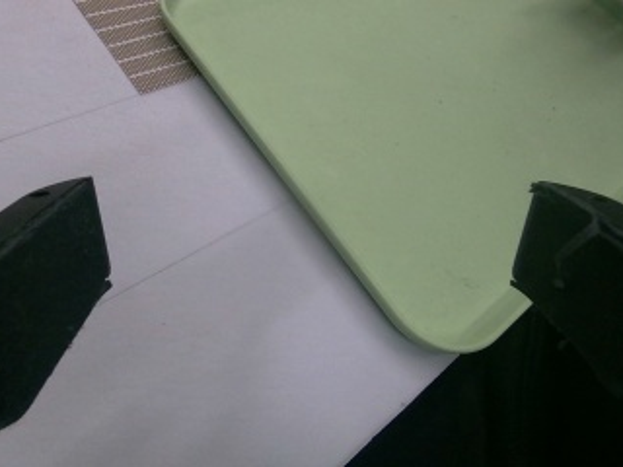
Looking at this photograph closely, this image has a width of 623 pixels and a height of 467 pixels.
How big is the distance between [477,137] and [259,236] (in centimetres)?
16.0

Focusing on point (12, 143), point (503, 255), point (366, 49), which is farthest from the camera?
point (366, 49)

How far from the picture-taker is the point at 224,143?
21.7 cm

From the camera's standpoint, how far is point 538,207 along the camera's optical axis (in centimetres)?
8.8

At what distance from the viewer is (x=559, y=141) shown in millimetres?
293

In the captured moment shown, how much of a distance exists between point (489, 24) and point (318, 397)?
0.311 m

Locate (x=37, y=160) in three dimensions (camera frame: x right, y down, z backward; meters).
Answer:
(-0.124, -0.033, -0.180)

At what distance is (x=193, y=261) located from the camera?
0.597 feet

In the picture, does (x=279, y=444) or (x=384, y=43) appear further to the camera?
(x=384, y=43)

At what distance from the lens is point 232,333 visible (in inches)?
6.82

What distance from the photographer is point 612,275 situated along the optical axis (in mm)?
71

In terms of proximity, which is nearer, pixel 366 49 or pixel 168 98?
pixel 168 98

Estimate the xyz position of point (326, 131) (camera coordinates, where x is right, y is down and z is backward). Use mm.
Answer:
(8, -57, -236)

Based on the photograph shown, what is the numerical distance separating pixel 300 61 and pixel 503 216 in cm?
15.0

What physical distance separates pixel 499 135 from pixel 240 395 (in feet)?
0.740

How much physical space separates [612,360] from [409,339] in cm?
12.8

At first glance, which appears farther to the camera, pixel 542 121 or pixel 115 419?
pixel 542 121

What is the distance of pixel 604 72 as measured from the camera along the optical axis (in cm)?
34.8

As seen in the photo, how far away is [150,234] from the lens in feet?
0.595

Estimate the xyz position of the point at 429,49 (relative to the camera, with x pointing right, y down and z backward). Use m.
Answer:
(0.081, -0.128, -0.298)

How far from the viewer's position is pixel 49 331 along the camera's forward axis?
0.068m

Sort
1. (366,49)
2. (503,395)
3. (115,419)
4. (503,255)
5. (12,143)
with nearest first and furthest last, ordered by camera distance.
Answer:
(115,419) → (12,143) → (503,395) → (503,255) → (366,49)

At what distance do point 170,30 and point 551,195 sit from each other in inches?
8.72
